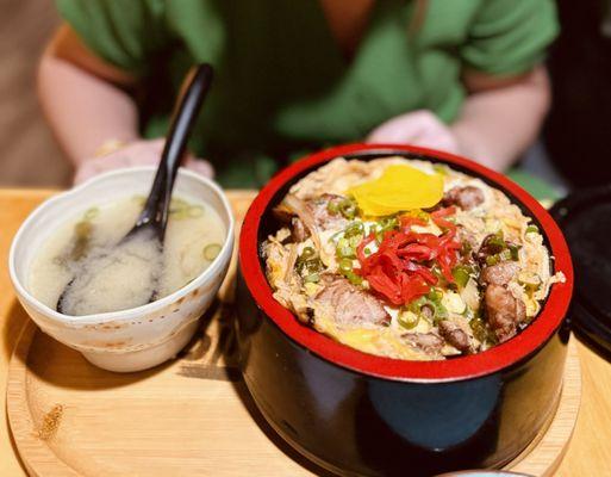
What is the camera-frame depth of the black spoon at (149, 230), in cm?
35.5
